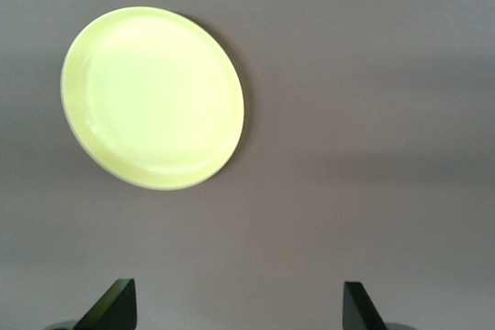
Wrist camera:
**Question:** Distance the end effector must still advance to come level with the yellow plate located at column 152, row 97 (millimeters)?
**Answer:** around 216 millimeters

**Question:** What direction, left or right, puts the gripper in line with the yellow plate located at column 152, row 97?
**Answer:** left

**Question:** Looking through the gripper camera, what's the vertical distance between the gripper's aim line and the yellow plate located at column 152, row 97 (millimeters)?
**Answer:** up: 103 millimeters

